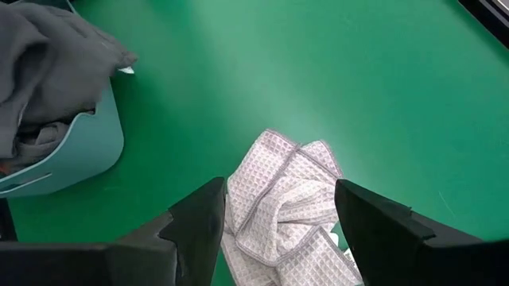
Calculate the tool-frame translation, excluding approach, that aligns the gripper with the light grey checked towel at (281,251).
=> right: 0.6 inches; down: 5.6 inches
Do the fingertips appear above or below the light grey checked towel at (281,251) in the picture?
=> above
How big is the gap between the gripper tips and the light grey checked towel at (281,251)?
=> 7.3 inches
